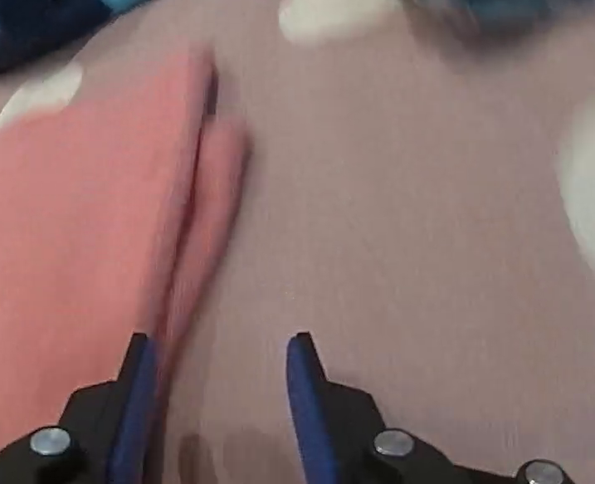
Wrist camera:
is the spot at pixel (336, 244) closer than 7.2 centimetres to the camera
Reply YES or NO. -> NO
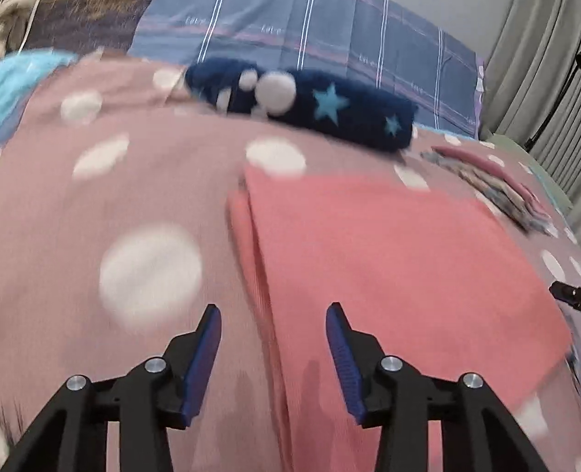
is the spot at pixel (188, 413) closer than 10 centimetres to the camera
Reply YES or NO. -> YES
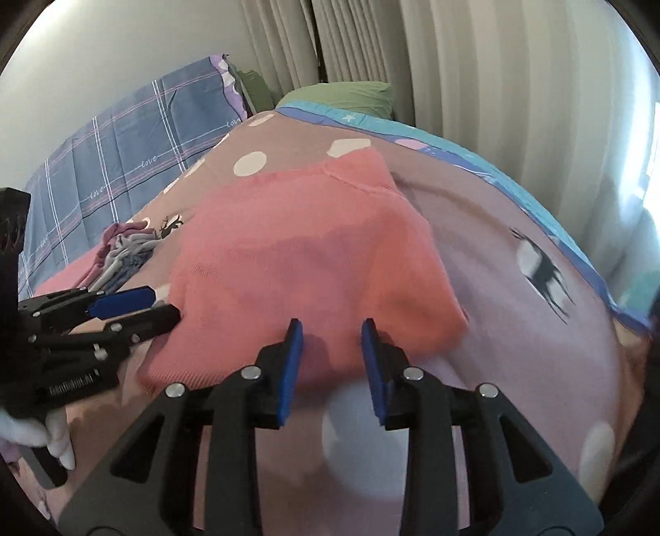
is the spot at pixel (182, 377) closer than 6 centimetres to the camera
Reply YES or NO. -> NO
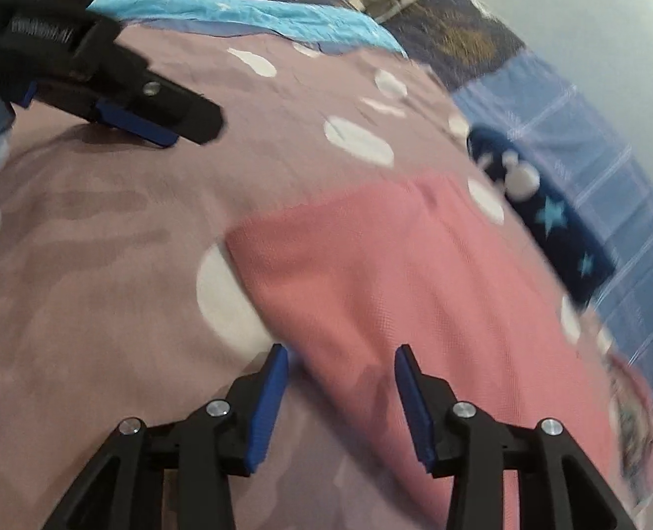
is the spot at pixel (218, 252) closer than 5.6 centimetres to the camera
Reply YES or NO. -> NO
